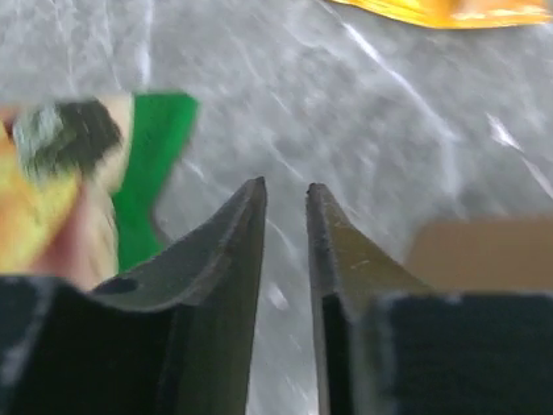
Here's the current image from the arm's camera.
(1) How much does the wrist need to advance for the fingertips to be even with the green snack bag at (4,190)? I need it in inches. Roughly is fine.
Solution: About 1 inch, forward only.
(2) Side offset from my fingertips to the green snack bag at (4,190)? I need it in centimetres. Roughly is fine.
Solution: Around 11 centimetres to the left.
